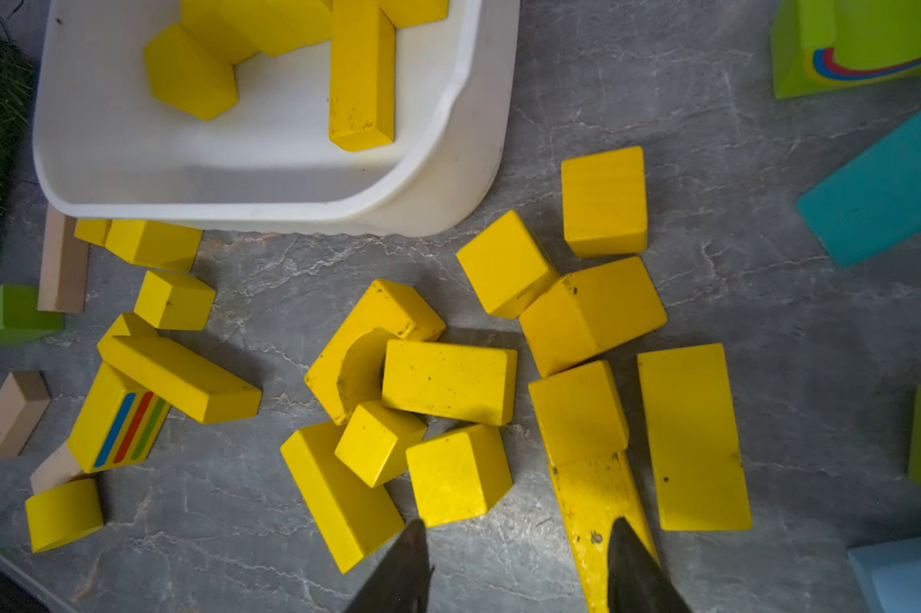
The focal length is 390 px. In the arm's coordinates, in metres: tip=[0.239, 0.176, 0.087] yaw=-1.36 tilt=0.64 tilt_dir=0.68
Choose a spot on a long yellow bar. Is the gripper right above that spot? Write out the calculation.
Long yellow bar: pixel (586, 508)
Going straight down, the gripper lands at: (564, 478)
Offset right in the picture ≈ 0.009 m
Offset up in the picture ≈ -0.010 m
Picture right, in the arm's axes = (cos(yaw), sin(yaw)) = (cos(-1.36), sin(-1.36)) = (0.209, -0.978)
Picture up, in the arm's axes = (-sin(yaw), cos(yaw)) = (0.978, 0.209)
Move = offset right · picture right + offset up · picture up = 0.009 · (0.209, -0.978) + (-0.010) · (0.978, 0.209) = (-0.008, -0.011) m
New position = tip + move = (0.239, 0.176) + (-0.008, -0.011) = (0.231, 0.165) m
Distance to move = √((-0.008)² + (-0.011)²) = 0.014 m
Lined up (within 0.02 m)? 0.014 < 0.02, so yes
